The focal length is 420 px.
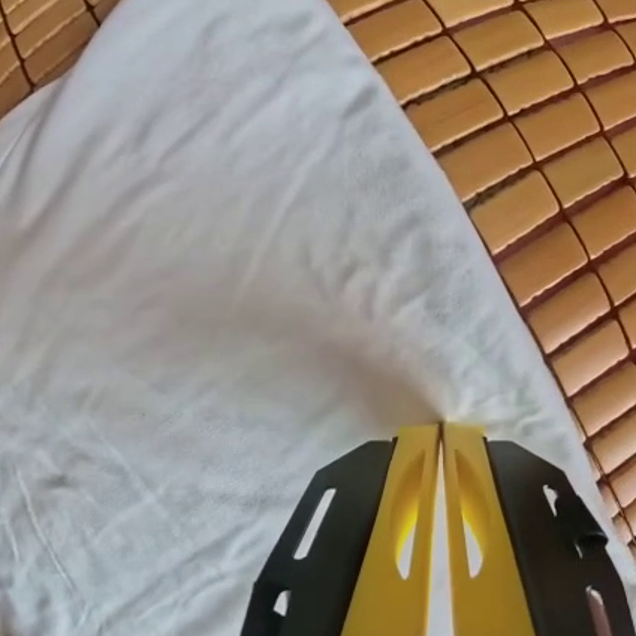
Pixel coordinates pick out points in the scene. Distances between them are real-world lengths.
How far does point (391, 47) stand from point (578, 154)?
8.5 centimetres

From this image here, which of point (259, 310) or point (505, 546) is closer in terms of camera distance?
point (505, 546)

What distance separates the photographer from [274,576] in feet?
0.23

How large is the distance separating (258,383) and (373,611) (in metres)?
0.10

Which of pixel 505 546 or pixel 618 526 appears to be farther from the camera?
pixel 618 526

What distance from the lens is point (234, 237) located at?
0.15 metres

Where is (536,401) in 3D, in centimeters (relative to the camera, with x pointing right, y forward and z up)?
(8.4, 14.5, -3.0)

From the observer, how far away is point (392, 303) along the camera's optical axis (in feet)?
0.49

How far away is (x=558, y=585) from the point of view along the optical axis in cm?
5.3

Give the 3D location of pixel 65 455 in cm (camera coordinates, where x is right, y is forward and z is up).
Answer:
(-10.8, 15.8, -4.9)

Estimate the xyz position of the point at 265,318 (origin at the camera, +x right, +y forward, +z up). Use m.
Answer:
(-0.019, 0.152, 0.000)

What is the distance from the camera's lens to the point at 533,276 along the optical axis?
0.15 m

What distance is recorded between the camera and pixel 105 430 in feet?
0.51

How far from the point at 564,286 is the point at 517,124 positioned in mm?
68

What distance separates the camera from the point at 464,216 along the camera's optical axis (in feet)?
0.49

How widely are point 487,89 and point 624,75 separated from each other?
0.07m

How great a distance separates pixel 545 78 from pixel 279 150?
110 millimetres

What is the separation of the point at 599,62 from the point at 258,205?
0.515ft

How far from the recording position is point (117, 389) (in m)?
0.15

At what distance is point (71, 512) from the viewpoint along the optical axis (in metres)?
0.16

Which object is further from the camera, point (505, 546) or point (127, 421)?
point (127, 421)
